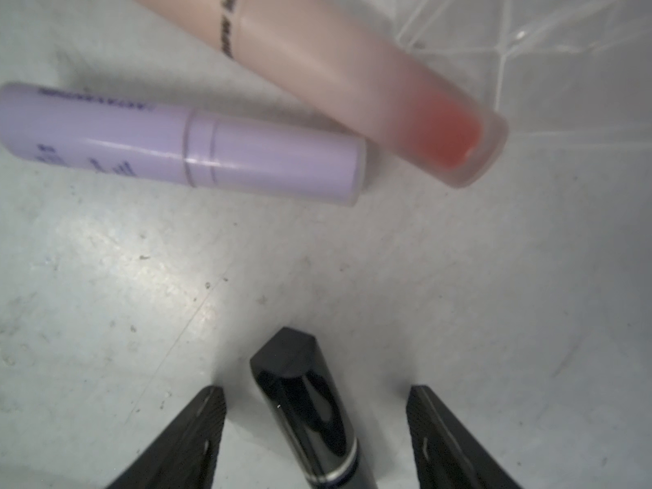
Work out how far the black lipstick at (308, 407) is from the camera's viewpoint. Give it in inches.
Roughly 3.0 inches
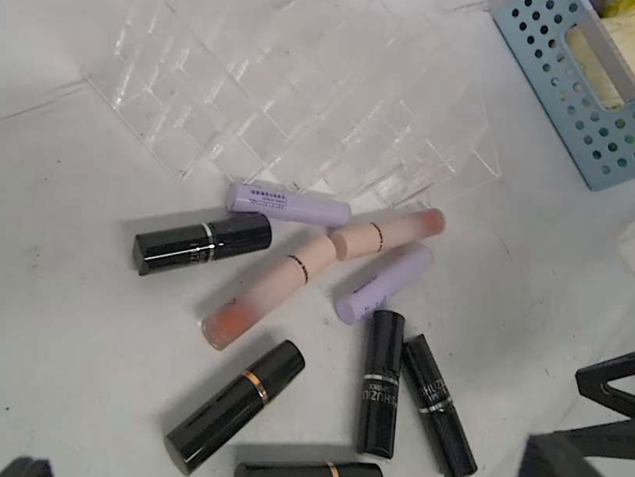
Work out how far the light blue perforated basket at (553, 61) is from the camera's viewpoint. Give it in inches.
Roughly 19.6 inches
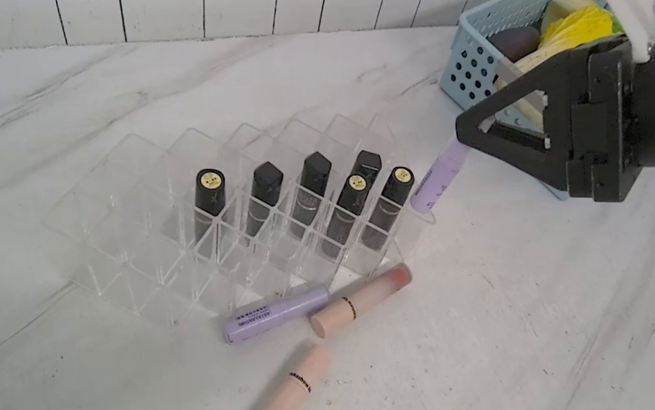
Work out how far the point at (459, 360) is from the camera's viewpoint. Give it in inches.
Roughly 14.8 inches
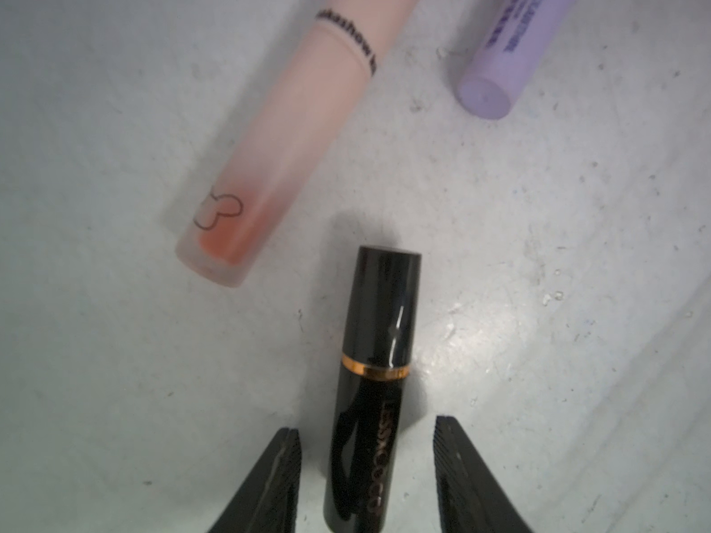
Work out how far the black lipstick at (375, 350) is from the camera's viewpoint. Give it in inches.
Roughly 3.0 inches
